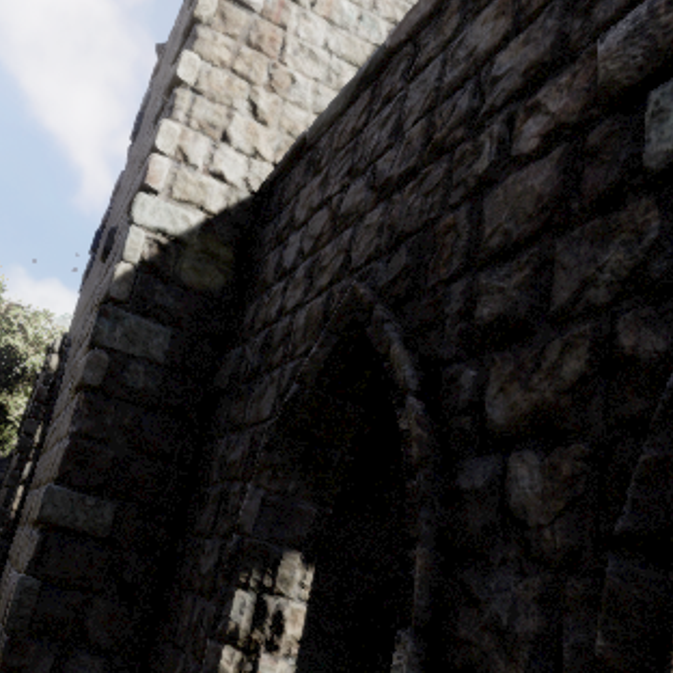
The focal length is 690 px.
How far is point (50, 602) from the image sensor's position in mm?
5283

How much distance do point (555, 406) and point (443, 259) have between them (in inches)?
46.3

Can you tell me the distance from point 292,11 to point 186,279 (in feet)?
11.6

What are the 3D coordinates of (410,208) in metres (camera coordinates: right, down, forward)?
(0.38, -0.70, 3.93)

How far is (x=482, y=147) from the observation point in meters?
3.48

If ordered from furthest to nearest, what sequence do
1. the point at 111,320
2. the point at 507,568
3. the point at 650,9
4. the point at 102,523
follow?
the point at 111,320 → the point at 102,523 → the point at 650,9 → the point at 507,568

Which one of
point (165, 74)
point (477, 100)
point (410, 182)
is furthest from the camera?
point (165, 74)

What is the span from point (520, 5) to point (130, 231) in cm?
400

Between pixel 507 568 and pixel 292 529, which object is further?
pixel 292 529

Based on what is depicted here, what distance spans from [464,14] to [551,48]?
110 centimetres

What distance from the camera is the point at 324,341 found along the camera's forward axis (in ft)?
13.7

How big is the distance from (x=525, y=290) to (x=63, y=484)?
434 centimetres

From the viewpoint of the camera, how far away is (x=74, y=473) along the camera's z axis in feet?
18.4

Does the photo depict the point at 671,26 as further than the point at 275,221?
No

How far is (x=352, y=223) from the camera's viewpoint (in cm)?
461

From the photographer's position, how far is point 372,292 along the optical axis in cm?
392

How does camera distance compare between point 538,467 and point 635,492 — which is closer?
point 635,492

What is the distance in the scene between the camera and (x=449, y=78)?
406cm

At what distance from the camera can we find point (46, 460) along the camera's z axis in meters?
7.02

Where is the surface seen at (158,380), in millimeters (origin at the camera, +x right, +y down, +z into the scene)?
(-1666, 410, 6184)

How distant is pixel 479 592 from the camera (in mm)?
2445

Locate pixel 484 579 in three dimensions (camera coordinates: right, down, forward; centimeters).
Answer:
(49, 84, 245)

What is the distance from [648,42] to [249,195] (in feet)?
16.3
